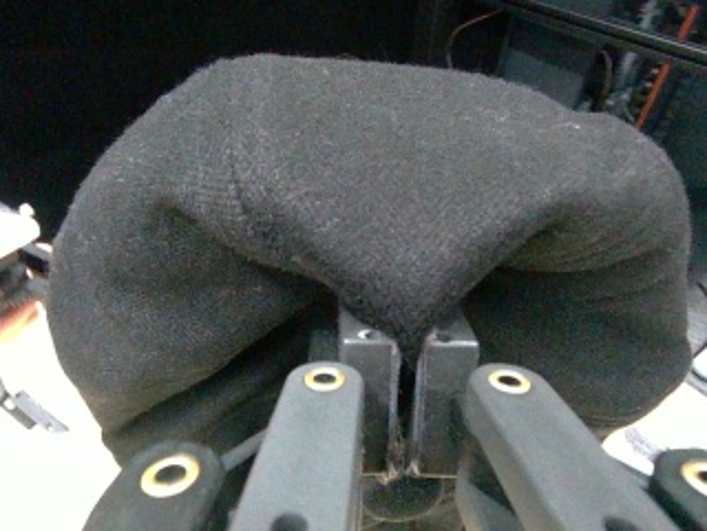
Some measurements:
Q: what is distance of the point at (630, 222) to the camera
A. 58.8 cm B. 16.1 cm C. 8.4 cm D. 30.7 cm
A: C.
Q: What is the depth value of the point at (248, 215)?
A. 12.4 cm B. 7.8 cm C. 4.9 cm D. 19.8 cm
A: B.
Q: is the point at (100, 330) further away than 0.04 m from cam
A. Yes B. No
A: A.
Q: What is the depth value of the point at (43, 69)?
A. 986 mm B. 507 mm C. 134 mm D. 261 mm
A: A.
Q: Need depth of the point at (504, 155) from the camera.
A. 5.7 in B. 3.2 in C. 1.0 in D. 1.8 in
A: B.
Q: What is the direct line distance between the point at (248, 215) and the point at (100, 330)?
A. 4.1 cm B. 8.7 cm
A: A.
